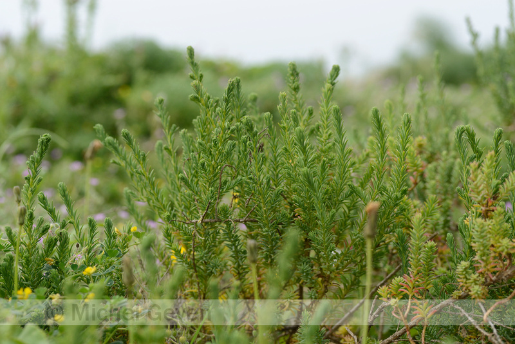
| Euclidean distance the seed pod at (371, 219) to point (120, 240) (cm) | 16.0 |
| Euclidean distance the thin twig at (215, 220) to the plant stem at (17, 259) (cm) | 10.8 |
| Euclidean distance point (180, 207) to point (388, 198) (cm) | 13.4 |
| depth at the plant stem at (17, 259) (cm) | 25.5 |
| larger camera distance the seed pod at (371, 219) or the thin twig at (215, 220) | thin twig |
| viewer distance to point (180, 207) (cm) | 33.3 |
